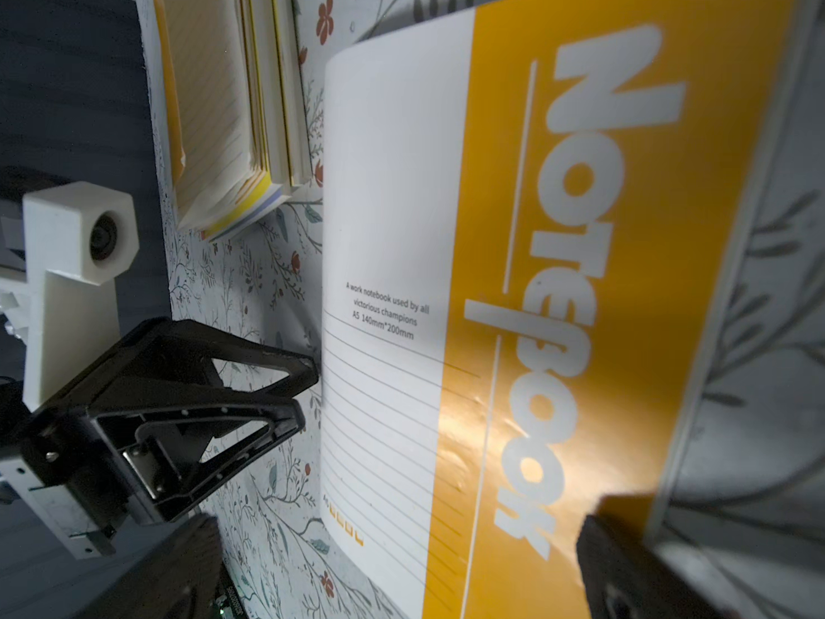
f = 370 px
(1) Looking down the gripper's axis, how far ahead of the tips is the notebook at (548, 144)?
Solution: 3.6 cm.
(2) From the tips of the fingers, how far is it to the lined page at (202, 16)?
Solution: 23.5 cm.
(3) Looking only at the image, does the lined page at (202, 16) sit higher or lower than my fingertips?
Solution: Higher.
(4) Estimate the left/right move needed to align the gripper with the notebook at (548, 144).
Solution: Right: 3.4 cm.
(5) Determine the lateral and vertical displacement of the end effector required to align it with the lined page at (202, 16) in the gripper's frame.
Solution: Left: 10.2 cm / up: 13.1 cm.
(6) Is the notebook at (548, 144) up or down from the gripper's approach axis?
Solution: Up.
